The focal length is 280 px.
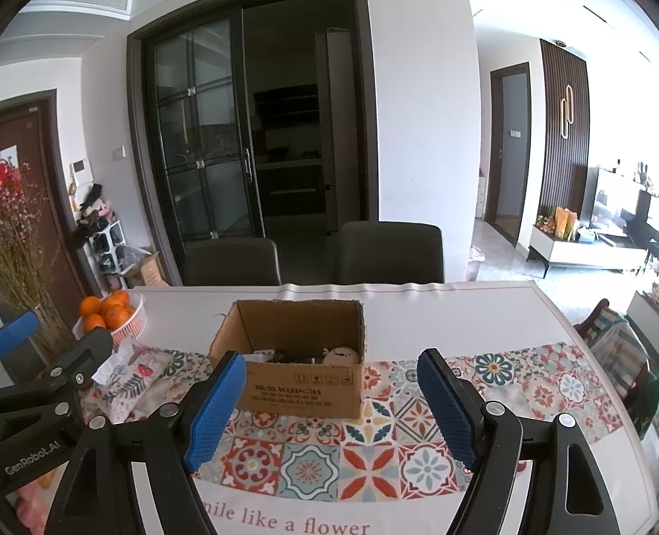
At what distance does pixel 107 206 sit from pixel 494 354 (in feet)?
7.851

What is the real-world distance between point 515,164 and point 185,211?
3842 mm

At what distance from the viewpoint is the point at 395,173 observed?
140.7cm

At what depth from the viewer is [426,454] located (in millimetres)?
339

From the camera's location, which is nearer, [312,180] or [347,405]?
[347,405]

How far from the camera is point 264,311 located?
1.622 feet

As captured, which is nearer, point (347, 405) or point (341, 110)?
point (347, 405)

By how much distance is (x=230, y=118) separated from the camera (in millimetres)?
1407

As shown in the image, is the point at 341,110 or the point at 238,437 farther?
the point at 341,110

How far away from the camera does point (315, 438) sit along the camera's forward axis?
38.7cm

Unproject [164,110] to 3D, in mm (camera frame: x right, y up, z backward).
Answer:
(-1087, 1054, -1361)

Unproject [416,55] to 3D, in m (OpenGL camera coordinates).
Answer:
(0.451, 1.121, -1.072)

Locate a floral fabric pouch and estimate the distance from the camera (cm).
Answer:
[130,382], 42.1 cm

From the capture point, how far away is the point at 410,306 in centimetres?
68.2

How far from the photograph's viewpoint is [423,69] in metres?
1.112

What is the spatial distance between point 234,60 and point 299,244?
192.5cm

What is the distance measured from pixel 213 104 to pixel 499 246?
9.817ft

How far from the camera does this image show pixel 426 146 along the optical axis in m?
1.320
